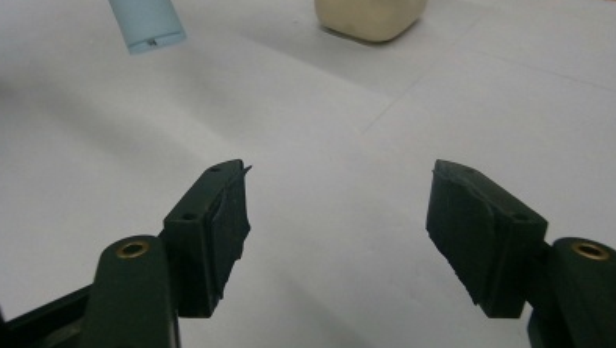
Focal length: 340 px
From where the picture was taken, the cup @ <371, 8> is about 25 cm away.
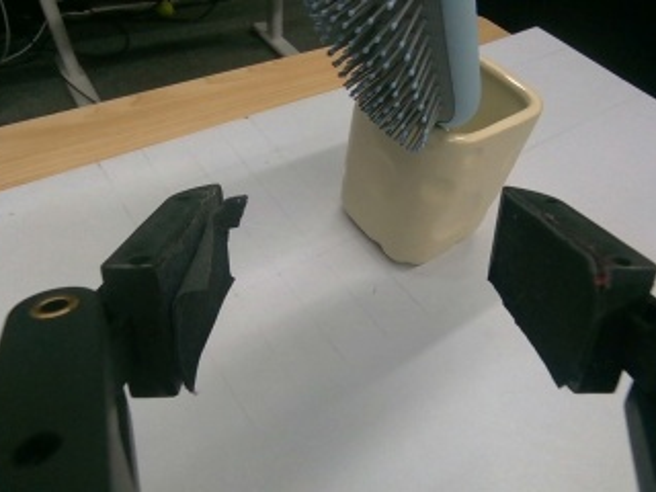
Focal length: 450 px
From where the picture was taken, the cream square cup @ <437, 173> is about 22 cm away.
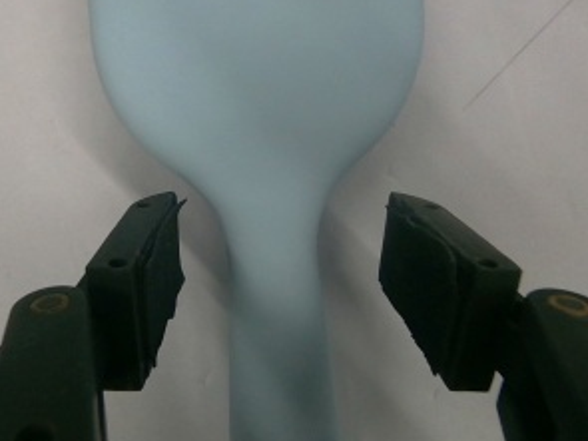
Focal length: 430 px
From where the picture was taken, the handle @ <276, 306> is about 9 cm away.
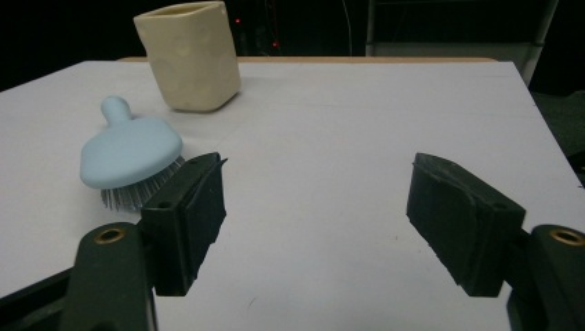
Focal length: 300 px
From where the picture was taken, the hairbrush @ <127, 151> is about 21 cm away.
